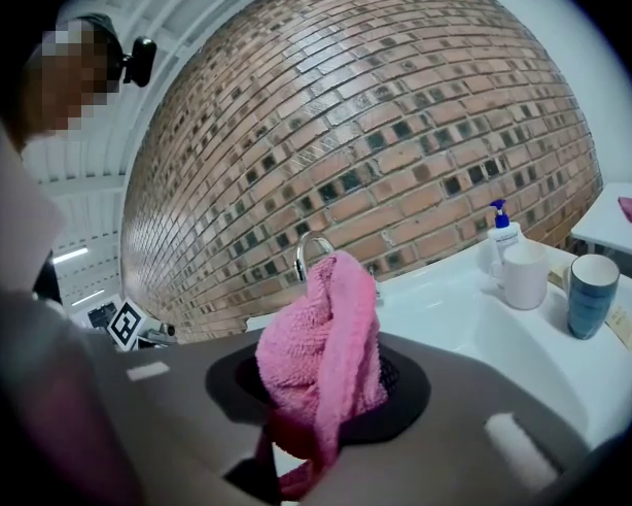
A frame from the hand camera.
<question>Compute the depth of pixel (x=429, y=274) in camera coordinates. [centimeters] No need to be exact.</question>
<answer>Around 35 cm</answer>
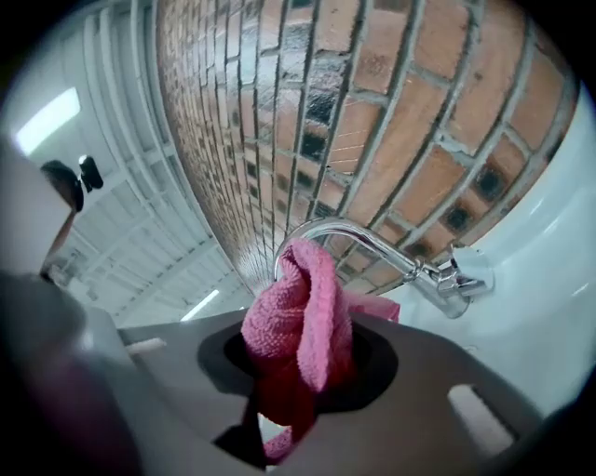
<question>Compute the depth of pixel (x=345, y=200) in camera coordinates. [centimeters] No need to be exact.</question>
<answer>Around 24 cm</answer>
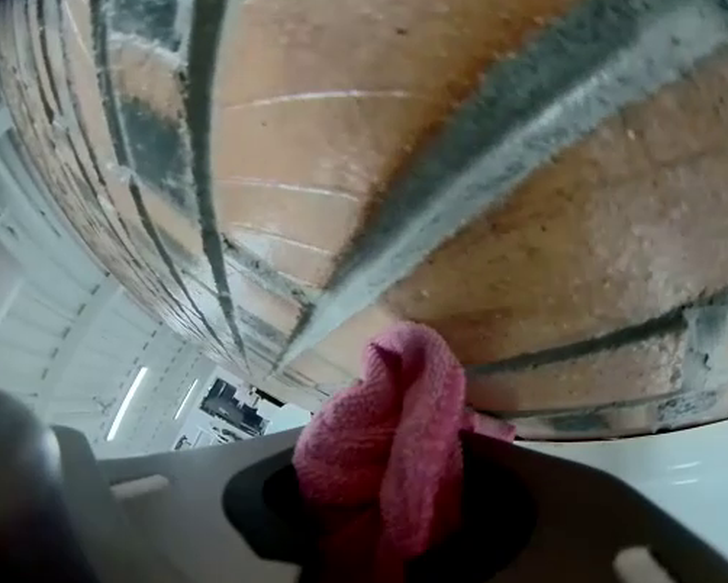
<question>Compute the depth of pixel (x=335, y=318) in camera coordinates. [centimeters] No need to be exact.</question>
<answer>Around 9 cm</answer>
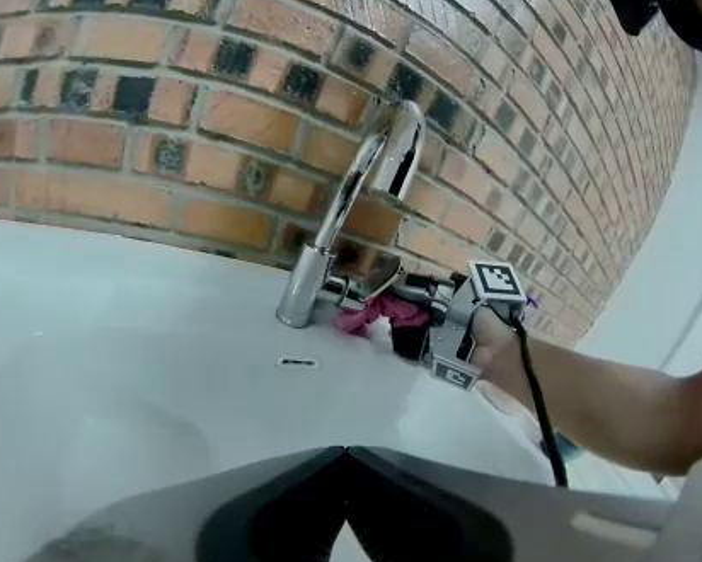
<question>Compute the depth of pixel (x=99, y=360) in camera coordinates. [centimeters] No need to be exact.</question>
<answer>Around 17 cm</answer>
